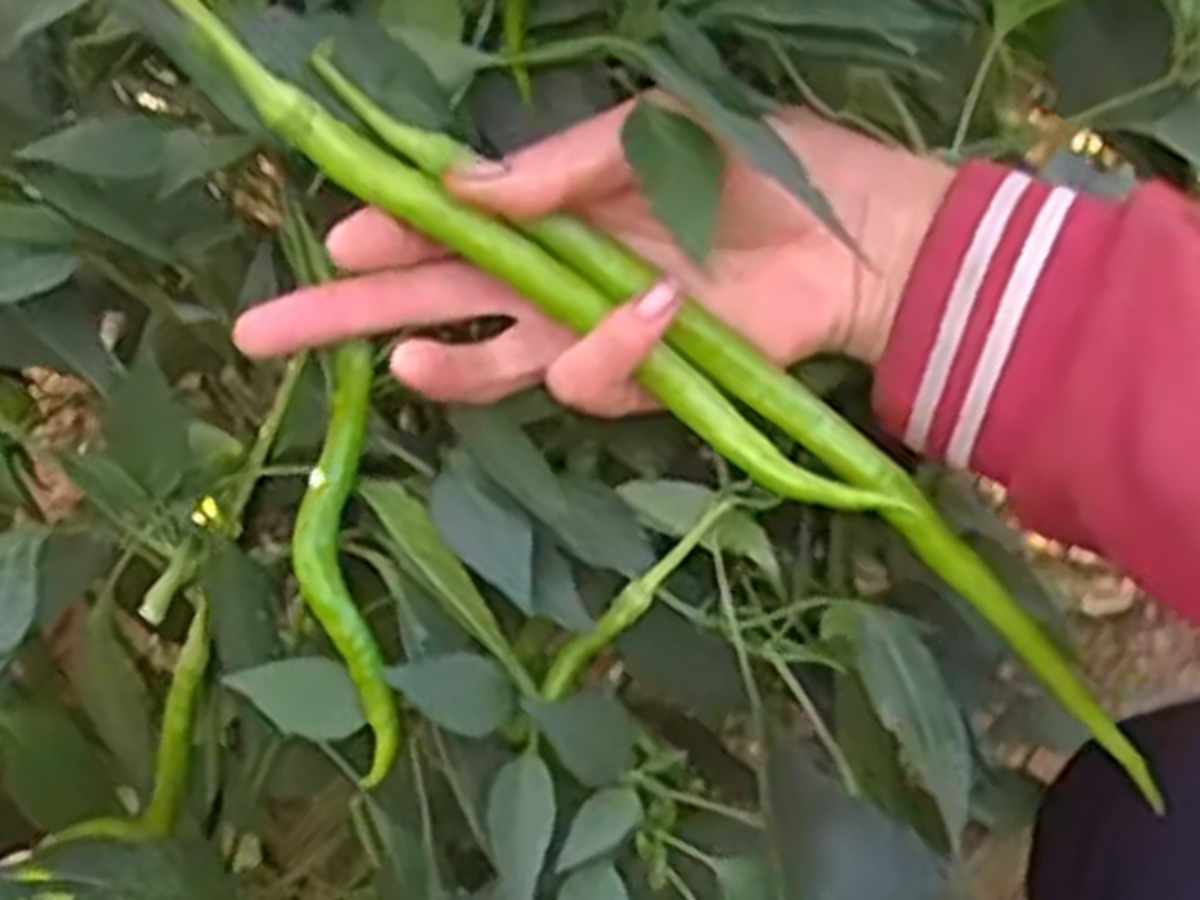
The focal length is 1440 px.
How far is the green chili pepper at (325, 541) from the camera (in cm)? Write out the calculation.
Endpoints: (339, 349), (370, 791)
Actual size ≈ 12.8 cm
Size in the image = √((370 - 339)² + (791 - 349)²) = 443 px
Depth = focal length · actual size / size in the image = 1440 · 12.8 / 443 = 41.6 cm
